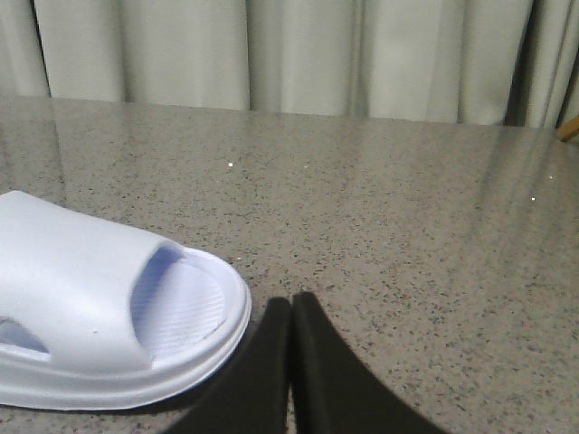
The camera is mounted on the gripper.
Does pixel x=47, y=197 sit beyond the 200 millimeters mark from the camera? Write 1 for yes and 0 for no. 1
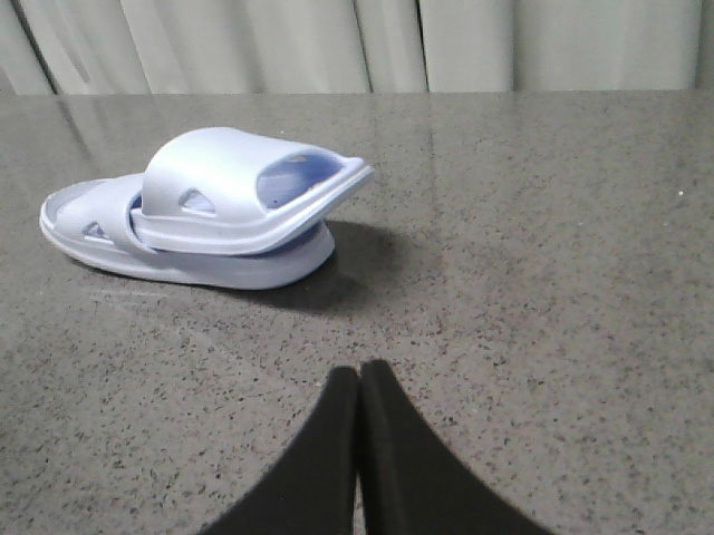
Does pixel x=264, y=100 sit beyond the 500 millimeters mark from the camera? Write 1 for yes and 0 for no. 1
